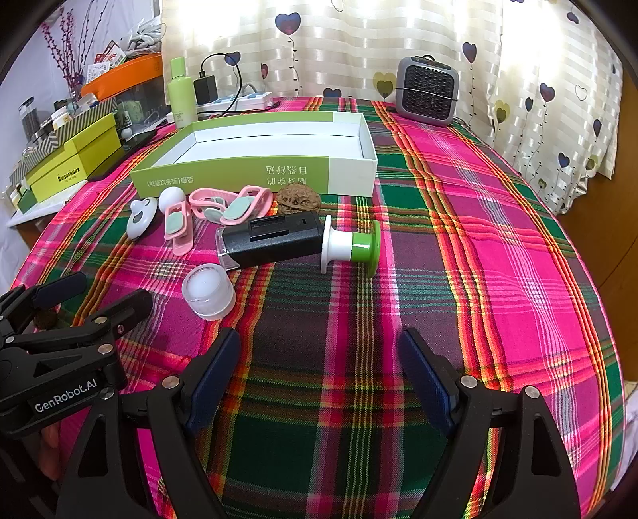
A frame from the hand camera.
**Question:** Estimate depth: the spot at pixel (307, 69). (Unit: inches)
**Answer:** Roughly 17.9 inches.

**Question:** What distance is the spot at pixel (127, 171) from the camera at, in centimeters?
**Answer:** Estimated at 27.4 centimeters.

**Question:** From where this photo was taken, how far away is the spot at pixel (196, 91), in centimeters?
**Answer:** Around 39.5 centimeters.

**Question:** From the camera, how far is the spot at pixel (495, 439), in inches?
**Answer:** Around 3.0 inches.

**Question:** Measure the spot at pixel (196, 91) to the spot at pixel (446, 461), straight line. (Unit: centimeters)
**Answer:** About 64.3 centimeters apart.

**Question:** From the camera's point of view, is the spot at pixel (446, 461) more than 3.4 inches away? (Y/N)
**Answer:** N

